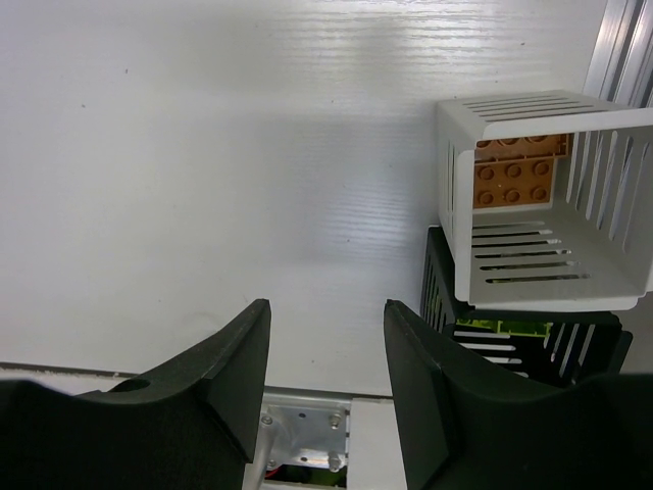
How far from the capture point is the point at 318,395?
362mm

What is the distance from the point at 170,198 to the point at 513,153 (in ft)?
0.760

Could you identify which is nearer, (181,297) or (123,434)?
(123,434)

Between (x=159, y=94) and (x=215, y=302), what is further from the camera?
(x=215, y=302)

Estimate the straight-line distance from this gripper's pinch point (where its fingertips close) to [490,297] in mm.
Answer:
84

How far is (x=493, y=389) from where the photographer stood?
2.68 inches

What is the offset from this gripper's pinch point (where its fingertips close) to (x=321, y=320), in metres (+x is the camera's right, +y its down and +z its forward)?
(-0.007, 0.035, 0.175)

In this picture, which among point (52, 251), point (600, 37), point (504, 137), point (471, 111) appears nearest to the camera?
point (504, 137)

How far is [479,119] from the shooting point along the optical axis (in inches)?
6.67

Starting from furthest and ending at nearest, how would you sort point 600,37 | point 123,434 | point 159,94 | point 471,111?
point 159,94 > point 600,37 > point 471,111 > point 123,434

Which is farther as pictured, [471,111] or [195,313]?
[195,313]

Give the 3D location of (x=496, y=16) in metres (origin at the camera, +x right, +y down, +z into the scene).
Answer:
(0.090, -0.129, 0.220)

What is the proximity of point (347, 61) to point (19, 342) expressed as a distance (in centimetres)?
38.0

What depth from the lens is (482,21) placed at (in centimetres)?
22.2

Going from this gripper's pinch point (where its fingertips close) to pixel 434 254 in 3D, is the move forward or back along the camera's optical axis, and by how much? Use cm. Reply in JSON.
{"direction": "forward", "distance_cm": 9.7}

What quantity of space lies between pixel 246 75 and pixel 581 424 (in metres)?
0.254

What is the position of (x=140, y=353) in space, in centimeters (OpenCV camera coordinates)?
(-17.4, 9.3, 35.9)

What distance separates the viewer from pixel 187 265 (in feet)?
1.025

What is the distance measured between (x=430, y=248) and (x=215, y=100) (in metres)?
0.169

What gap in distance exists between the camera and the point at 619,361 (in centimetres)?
18.8

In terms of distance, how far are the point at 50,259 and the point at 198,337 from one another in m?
0.134

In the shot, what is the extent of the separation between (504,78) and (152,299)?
0.996 feet

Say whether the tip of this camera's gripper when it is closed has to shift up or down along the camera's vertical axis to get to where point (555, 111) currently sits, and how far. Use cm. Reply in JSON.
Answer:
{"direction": "up", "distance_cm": 7.9}

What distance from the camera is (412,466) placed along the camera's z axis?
100mm

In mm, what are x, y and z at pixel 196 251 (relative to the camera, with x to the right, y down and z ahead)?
(-105, 1, 306)

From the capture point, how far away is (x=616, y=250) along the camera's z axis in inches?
7.51

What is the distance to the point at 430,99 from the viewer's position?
24.2cm
